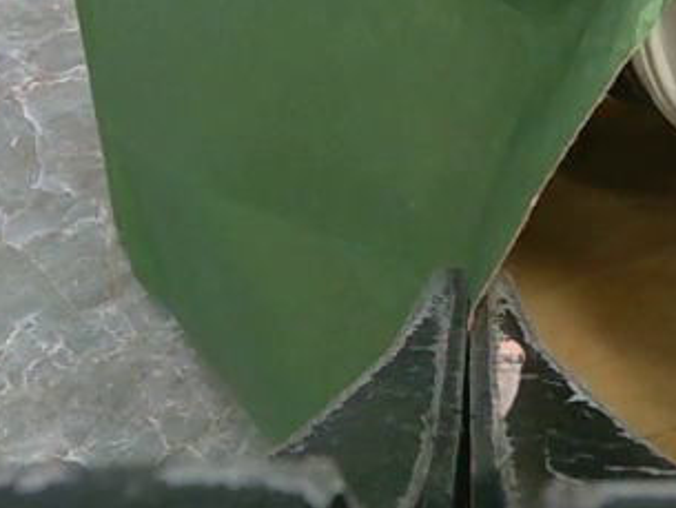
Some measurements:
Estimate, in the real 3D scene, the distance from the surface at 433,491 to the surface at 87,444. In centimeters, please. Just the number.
27.1
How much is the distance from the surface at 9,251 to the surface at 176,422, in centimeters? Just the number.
8.3
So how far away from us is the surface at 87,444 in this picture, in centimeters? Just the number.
32.9
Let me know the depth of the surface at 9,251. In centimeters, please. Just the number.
35.1
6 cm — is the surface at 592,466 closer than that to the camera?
No.
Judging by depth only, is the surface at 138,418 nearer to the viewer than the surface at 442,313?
No.
